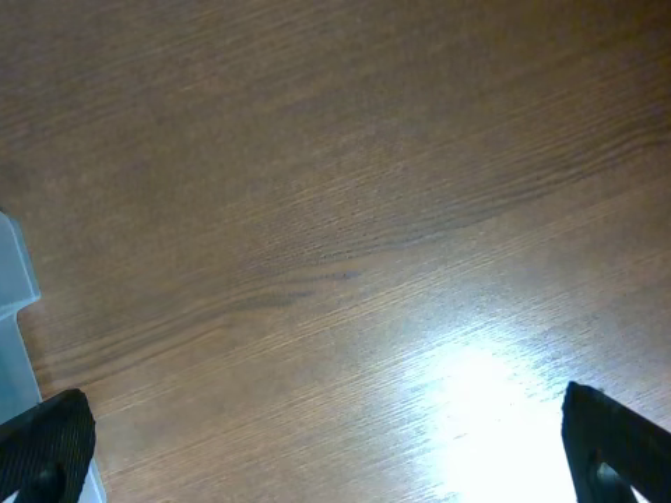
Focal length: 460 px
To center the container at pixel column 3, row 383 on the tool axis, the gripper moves 20 cm left and 13 cm down.
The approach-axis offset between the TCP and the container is 16 cm.
